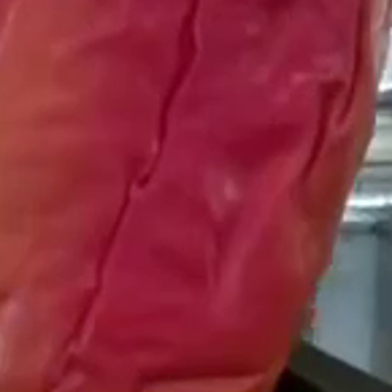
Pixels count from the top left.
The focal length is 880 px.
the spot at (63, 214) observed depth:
0.08 m
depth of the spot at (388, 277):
5.51 m
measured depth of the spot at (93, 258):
0.08 m
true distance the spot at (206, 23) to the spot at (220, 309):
0.03 m
